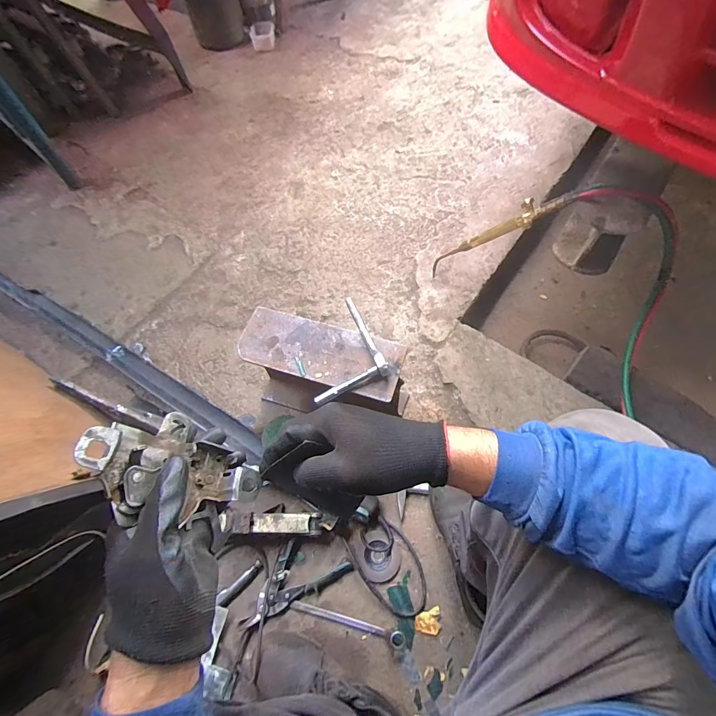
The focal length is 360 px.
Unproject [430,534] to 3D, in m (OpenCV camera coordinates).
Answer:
(0.156, 0.380, 0.780)

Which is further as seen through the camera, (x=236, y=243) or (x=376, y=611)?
(x=236, y=243)

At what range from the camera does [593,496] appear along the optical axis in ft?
0.887

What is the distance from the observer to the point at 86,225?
49.10 inches

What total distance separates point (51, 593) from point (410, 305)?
0.977m

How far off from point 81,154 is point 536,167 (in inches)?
65.97

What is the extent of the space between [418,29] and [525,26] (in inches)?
61.59

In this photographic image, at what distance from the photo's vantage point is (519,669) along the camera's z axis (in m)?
0.354

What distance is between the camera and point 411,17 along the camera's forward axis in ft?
5.993

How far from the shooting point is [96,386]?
37.95 inches

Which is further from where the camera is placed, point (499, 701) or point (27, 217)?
point (27, 217)

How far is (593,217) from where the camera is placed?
72.2cm

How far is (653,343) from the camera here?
3.531 feet

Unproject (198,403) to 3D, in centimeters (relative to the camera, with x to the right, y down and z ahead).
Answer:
(-42.1, 12.1, 95.6)

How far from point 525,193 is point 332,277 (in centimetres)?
72.4

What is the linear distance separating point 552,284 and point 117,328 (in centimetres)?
135.4

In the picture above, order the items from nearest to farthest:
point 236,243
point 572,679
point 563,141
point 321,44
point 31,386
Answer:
point 572,679, point 31,386, point 236,243, point 563,141, point 321,44

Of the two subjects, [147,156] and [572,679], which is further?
[147,156]

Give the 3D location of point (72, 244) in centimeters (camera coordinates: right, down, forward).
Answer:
(-96.1, -38.1, 121.7)

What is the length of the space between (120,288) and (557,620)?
4.282 feet

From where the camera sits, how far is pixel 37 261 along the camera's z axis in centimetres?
118.9

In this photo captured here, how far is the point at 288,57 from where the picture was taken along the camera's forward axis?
1692 millimetres

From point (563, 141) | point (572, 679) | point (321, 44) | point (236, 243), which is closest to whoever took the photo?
point (572, 679)
